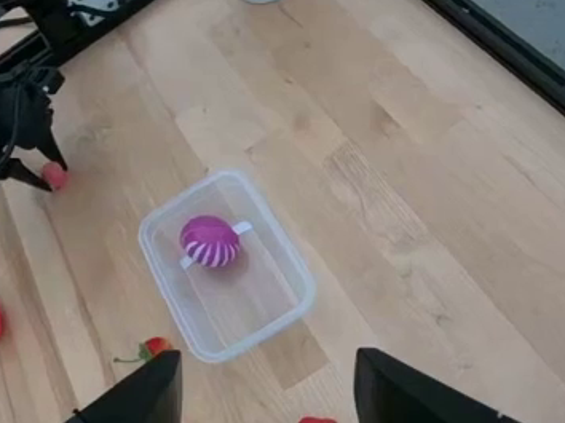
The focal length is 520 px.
Question: How far does the hand need to go straight ahead to be even with the magenta ball at (209, 240)? Roughly is fine. Don't use digits.
Answer: three hundred seventy-three millimetres

Question: Is the magenta ball at (209, 240) located at the right of the gripper, in this picture? (Y/N)
Answer: N

